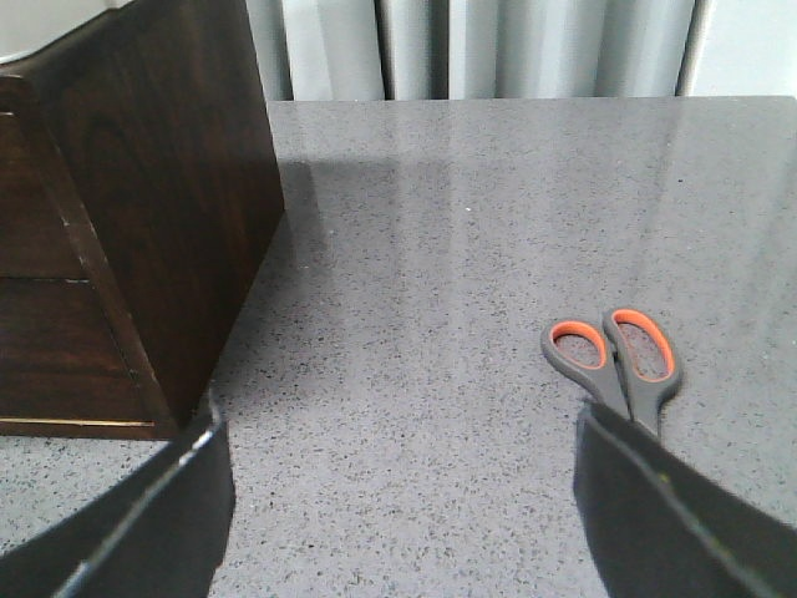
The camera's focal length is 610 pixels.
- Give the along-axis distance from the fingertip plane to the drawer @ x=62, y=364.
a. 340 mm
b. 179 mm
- b. 179 mm
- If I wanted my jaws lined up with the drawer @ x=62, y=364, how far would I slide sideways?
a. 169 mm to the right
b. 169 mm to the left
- b. 169 mm to the left
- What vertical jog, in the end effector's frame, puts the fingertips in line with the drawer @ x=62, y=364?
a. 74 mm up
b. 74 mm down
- b. 74 mm down
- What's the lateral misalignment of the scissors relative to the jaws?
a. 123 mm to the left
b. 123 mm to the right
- b. 123 mm to the right
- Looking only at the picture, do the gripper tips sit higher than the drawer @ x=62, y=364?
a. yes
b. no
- b. no
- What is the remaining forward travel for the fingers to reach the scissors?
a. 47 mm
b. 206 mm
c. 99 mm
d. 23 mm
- b. 206 mm
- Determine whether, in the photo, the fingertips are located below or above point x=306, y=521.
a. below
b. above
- b. above
